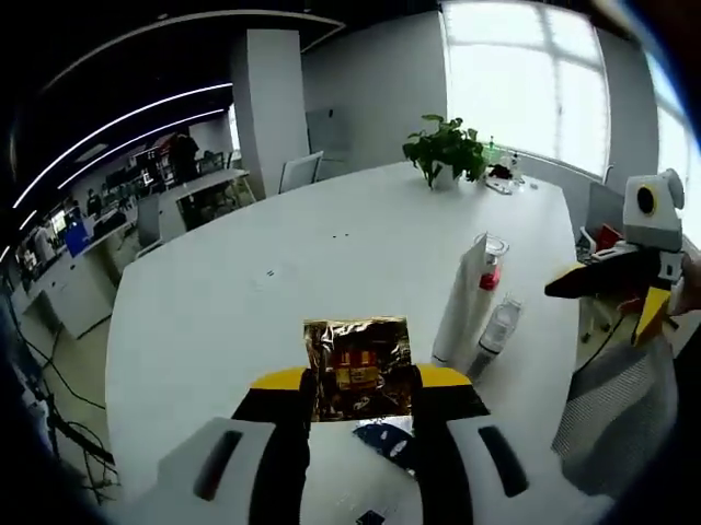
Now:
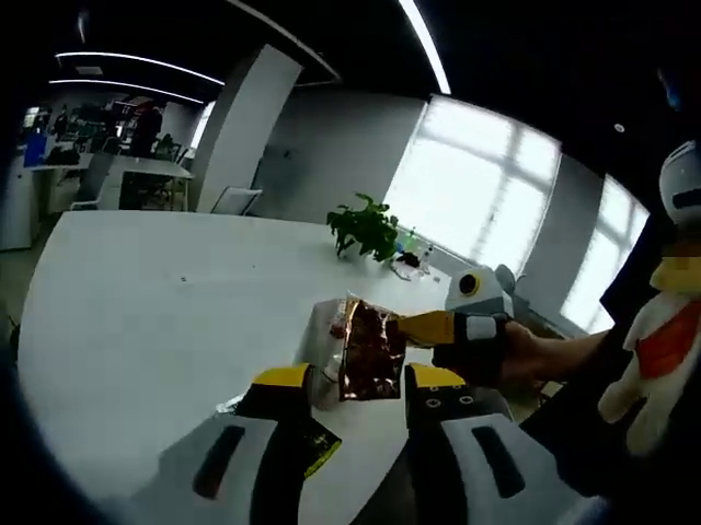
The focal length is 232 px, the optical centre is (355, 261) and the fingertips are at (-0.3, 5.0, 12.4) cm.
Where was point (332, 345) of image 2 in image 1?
[483, 300]
